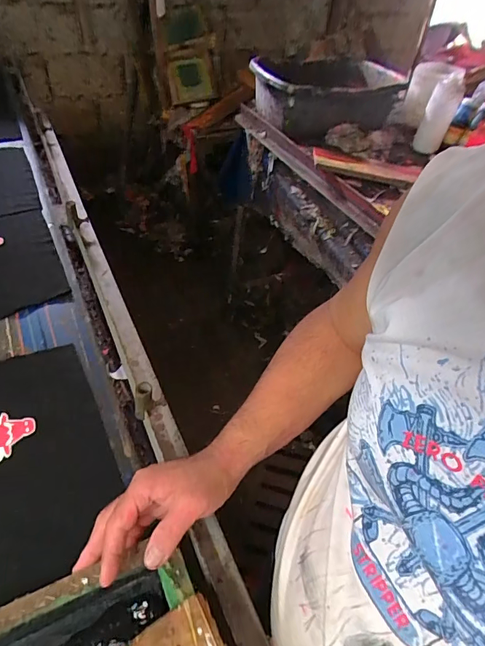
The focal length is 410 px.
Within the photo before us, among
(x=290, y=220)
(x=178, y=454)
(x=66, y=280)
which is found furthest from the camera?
(x=290, y=220)

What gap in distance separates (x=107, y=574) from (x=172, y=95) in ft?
7.313

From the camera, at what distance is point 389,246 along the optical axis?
1.032 ft

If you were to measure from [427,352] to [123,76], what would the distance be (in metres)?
2.550

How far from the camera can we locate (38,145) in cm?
129.1

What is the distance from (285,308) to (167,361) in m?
0.633

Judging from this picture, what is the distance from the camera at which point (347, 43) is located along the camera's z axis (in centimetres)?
195.2

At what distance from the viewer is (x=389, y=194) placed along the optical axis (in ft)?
3.399

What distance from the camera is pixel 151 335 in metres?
1.843

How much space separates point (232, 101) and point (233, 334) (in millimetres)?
1135

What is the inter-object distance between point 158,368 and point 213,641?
5.013 ft

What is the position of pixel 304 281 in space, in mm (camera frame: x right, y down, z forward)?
(313, -211, 2042)

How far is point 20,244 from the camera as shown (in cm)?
79.5

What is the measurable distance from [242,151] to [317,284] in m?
0.861

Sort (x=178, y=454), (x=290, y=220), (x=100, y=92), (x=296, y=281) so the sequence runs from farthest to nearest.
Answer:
1. (x=100, y=92)
2. (x=296, y=281)
3. (x=290, y=220)
4. (x=178, y=454)

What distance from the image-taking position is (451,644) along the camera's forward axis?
262 mm

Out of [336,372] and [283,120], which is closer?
[336,372]

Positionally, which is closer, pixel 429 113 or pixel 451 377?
pixel 451 377

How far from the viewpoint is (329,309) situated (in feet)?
1.583

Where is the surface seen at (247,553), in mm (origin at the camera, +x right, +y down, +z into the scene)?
(17, 724, 1270)

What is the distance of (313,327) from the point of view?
1.588 ft

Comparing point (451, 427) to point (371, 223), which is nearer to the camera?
point (451, 427)

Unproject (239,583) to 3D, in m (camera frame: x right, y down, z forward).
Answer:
(-0.003, 0.287, 0.447)
